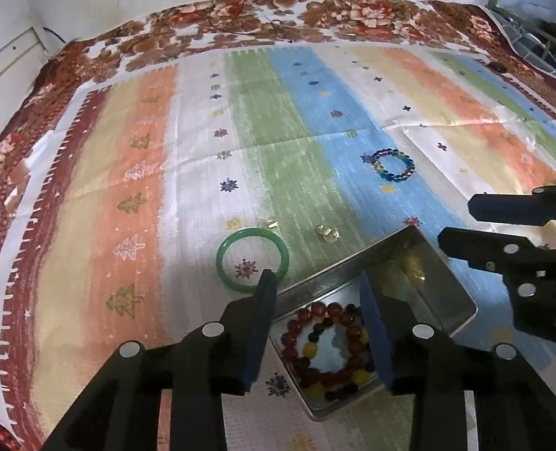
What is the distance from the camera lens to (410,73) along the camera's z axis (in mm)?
551

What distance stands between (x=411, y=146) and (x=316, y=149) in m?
0.149

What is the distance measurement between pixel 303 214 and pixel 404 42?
78.5 cm

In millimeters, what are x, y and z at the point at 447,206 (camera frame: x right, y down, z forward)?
(209, -21, 305)

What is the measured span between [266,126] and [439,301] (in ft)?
1.136

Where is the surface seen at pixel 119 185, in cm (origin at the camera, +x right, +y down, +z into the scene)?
(-23.0, -5.2, 36.0)

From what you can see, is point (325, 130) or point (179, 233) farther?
point (325, 130)

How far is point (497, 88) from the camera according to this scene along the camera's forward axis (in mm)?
549

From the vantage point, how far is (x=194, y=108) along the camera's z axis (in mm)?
466

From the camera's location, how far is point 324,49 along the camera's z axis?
0.631 meters

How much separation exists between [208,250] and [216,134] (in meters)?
0.206

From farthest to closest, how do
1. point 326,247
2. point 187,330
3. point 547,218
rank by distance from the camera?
point 326,247 > point 187,330 > point 547,218

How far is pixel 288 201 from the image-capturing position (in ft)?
1.093

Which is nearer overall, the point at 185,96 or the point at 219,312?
the point at 219,312

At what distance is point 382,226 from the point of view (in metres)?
0.303

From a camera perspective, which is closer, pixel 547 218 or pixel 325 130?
pixel 547 218

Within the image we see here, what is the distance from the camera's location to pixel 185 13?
798mm

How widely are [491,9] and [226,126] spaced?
1.505 metres

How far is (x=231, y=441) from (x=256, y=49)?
772mm

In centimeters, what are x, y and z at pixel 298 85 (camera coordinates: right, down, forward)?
(3.4, -27.0, 50.1)

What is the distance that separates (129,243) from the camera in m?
0.299

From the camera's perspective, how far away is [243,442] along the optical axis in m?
0.182

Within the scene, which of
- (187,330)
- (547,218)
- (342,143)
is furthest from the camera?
(342,143)
